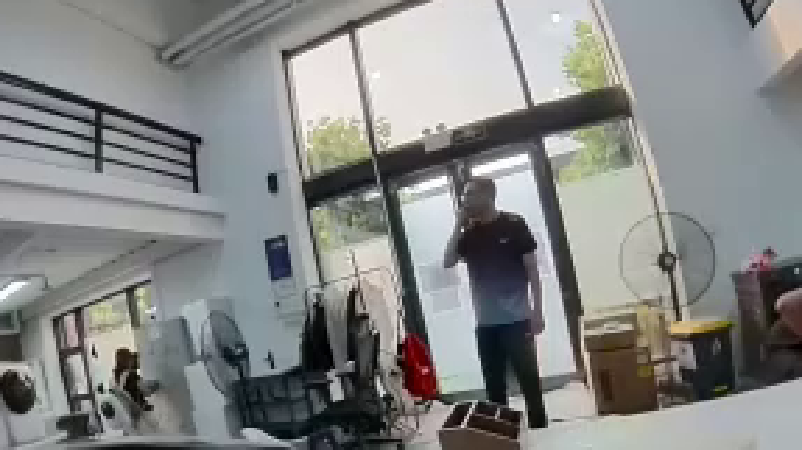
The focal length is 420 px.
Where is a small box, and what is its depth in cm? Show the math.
Pixel: (482, 434)
Edge pixels: (440, 444), (518, 439)
Size in the image = sqrt((518 - 440)**2 + (444 - 439)**2) = 78 px
Actual size ~ 15.2 cm
Depth = focal length * actual size / size in the image = 420 * 15.2 / 78 = 81.8 cm
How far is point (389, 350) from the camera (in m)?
3.738
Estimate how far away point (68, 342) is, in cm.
558.3
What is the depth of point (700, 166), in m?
3.214
